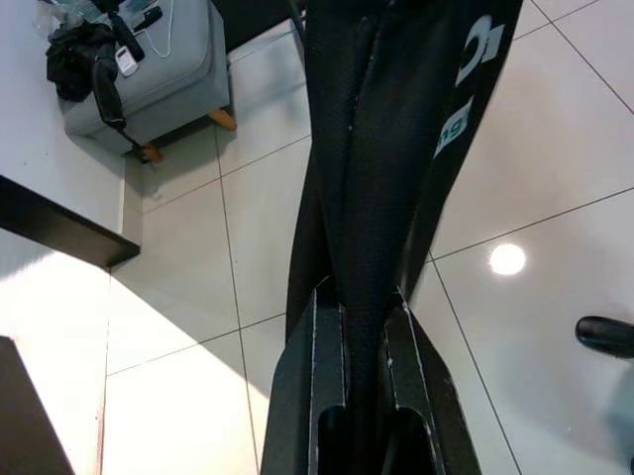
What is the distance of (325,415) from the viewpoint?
2.57 inches

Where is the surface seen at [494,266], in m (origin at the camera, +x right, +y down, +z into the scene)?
(0.397, 0.071, 0.920)

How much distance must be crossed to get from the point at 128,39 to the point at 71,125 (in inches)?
12.02

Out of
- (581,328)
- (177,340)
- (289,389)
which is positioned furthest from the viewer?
(177,340)

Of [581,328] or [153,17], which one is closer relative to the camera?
[581,328]

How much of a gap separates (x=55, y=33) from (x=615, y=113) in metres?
1.476

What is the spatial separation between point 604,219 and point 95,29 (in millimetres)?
1423

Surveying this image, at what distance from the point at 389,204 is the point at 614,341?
88.7 centimetres

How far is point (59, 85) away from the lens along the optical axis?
113.0cm

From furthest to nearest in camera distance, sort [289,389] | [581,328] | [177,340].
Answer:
[177,340], [581,328], [289,389]

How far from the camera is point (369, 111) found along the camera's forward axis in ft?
0.282

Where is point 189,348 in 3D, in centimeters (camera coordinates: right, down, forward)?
(-35.9, 30.8, 109.0)

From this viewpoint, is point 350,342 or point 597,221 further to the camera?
point 597,221

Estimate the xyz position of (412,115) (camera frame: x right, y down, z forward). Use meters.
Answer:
(0.019, -0.025, 0.085)

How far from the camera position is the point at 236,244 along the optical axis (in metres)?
1.183

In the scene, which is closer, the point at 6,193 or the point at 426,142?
the point at 426,142

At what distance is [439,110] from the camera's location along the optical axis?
0.290 feet

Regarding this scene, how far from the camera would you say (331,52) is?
3.53 inches

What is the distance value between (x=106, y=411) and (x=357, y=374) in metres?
1.268

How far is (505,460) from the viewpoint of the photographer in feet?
2.535

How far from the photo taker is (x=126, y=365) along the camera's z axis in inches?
44.81

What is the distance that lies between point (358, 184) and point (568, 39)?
1.340m

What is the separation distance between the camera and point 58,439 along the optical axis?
1090mm
